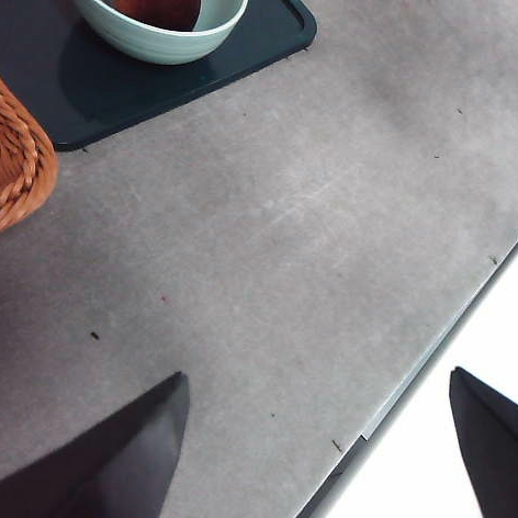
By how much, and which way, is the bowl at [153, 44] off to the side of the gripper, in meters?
0.109 meters left
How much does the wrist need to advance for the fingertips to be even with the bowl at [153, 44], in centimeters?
24.5 centimeters
